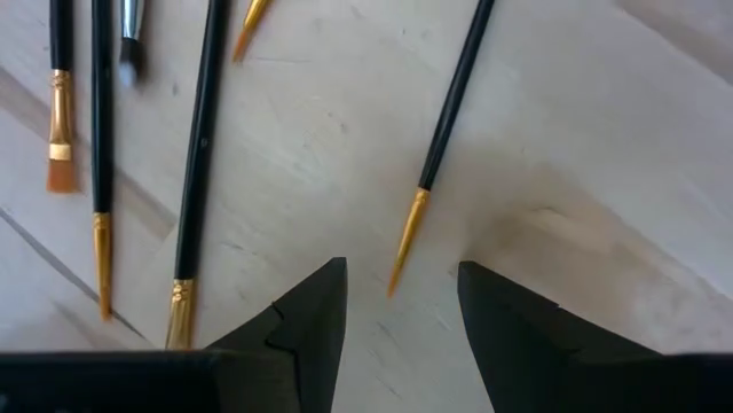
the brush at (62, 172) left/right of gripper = left
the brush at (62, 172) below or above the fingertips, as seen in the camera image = above
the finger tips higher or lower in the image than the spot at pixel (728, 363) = higher
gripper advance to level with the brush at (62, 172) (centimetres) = 3
